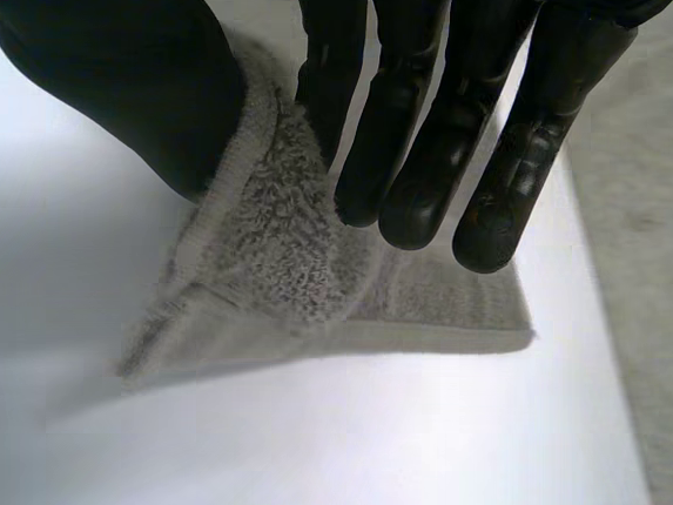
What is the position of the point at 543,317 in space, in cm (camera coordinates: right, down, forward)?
(24.0, 7.6, 53.0)

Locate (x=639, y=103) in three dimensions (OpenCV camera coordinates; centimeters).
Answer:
(39.2, -19.2, 59.1)

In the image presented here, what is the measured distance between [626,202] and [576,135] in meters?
0.117

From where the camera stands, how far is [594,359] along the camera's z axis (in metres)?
0.575

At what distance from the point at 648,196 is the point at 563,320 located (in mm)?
199

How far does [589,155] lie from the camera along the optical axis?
0.633 m

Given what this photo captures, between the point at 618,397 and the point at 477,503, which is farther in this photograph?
the point at 618,397

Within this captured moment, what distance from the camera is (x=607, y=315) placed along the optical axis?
0.614m

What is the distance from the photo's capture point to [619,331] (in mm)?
603

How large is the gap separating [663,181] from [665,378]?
248mm

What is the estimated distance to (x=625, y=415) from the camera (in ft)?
1.927

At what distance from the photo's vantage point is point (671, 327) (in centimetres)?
56.4

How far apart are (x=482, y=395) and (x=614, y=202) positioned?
351 millimetres

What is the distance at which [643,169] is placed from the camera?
0.588 metres

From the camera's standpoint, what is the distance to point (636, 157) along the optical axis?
0.593m

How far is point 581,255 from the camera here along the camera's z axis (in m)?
0.614

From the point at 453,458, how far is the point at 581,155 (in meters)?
0.462

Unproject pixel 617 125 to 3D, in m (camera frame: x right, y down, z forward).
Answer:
(0.374, -0.170, 0.609)

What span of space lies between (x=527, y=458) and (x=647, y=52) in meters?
0.524

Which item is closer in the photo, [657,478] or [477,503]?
[477,503]

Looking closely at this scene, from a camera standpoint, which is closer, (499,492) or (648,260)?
(499,492)
